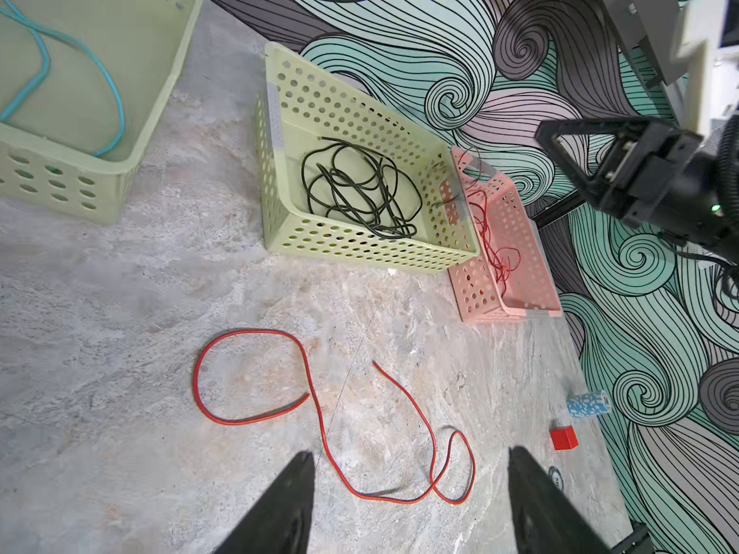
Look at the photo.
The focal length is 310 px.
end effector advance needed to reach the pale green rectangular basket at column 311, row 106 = 398mm
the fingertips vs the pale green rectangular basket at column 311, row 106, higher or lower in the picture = Lower
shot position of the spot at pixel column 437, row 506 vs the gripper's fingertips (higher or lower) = Lower
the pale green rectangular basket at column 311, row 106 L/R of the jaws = Left
